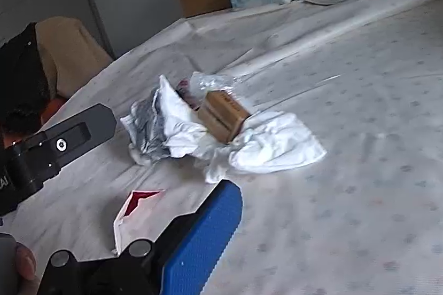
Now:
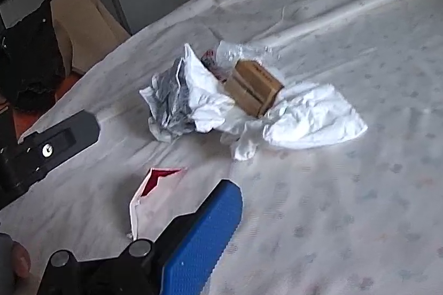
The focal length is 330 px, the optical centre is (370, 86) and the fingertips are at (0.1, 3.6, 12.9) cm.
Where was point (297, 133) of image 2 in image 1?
[261, 159]
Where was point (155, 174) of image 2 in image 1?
[136, 196]
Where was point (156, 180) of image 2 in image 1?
[137, 201]
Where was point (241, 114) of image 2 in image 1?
[212, 141]
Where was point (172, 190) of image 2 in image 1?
[152, 210]
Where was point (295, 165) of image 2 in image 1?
[261, 187]
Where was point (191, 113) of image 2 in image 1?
[166, 141]
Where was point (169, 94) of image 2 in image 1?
[147, 122]
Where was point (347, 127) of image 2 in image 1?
[307, 152]
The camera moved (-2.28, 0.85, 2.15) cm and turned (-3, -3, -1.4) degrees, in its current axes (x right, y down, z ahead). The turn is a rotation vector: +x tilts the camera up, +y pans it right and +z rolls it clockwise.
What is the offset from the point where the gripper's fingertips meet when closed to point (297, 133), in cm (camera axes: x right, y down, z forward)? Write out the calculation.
Match in image 1: (261, 159)
Lens distortion: too large to triangulate
Estimated depth ≈ 24.2 cm
Right of the camera ≈ -5.5 cm
Down from the camera ≈ 3.5 cm
Offset = (right, down, depth) - fingertips = (-5.5, 3.5, 24.2) - (0.1, 3.6, 12.9) = (-5.6, -0.1, 11.3) cm
Between the fingers? no
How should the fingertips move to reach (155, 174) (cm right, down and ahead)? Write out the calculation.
Match in image 1: (136, 196)
Lens distortion: too large to triangulate
Estimated depth ≈ 21.5 cm
Right of the camera ≈ -17.1 cm
Down from the camera ≈ 7.0 cm
Offset = (right, down, depth) - fingertips = (-17.1, 7.0, 21.5) - (0.1, 3.6, 12.9) = (-17.2, 3.4, 8.6) cm
Between the fingers? no
